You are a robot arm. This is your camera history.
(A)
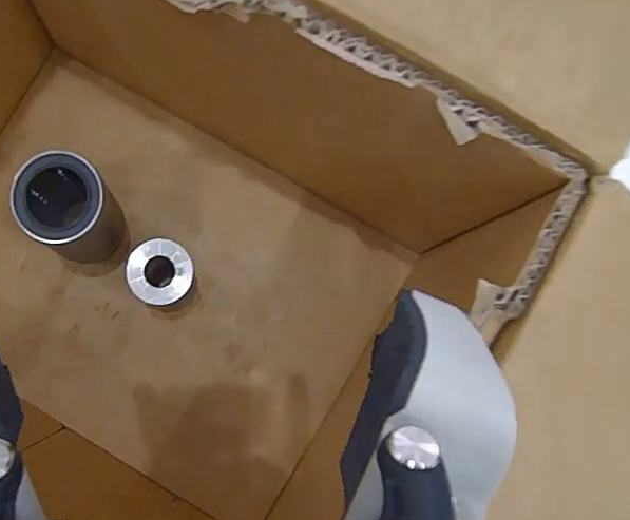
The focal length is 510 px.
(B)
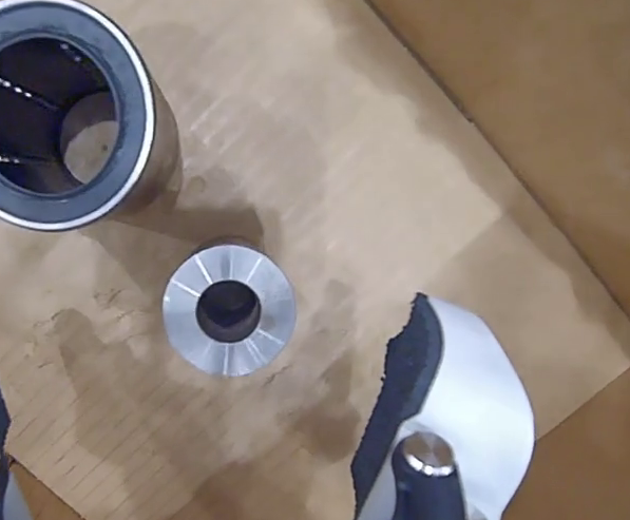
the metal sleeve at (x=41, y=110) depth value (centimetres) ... 14.5
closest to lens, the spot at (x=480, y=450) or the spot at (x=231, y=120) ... spot at (x=480, y=450)
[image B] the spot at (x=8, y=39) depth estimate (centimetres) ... 10.4
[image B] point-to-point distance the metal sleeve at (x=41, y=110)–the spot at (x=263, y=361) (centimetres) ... 10.1
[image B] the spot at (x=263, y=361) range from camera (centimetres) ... 14.1
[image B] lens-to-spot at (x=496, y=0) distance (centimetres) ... 13.6
